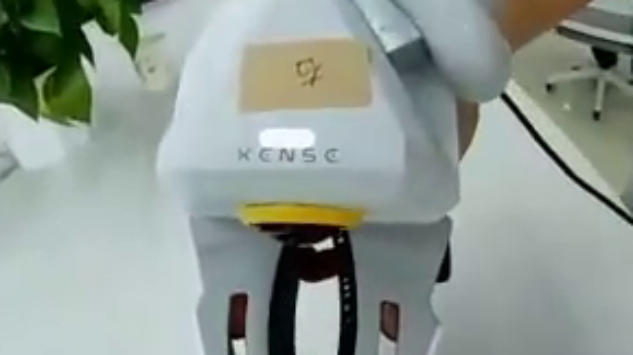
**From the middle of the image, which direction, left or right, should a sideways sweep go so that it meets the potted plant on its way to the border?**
left

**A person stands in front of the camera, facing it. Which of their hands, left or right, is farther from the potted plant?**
left

